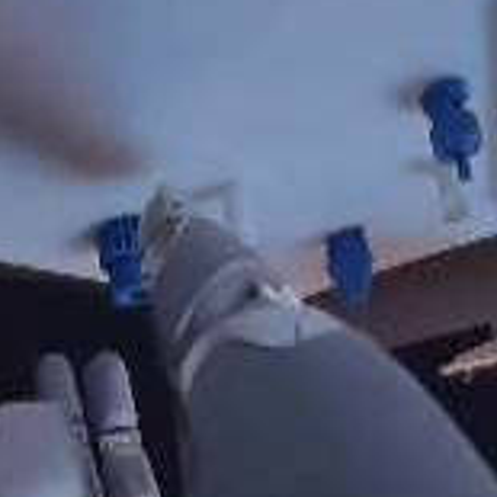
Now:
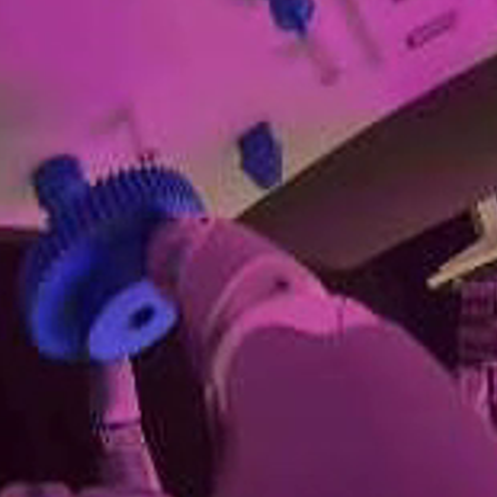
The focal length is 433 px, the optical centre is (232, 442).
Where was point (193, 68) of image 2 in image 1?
[318, 163]
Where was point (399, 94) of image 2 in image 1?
[496, 228]
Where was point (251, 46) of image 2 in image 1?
[386, 156]
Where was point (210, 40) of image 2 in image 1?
[348, 139]
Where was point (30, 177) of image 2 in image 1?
[106, 225]
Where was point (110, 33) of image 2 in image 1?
[247, 101]
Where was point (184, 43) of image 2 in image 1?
[321, 135]
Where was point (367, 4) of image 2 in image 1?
out of view
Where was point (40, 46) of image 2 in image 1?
[159, 91]
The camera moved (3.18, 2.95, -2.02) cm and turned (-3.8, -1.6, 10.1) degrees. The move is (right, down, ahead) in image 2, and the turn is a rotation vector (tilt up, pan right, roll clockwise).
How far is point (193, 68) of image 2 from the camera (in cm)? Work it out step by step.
Same point in image 1: (318, 163)
Lens distortion: too large to triangulate
Depth ≈ 14.0 cm
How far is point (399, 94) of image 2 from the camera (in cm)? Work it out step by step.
Same point in image 1: (496, 228)
Lens distortion: too large to triangulate
Depth ≈ 20.1 cm
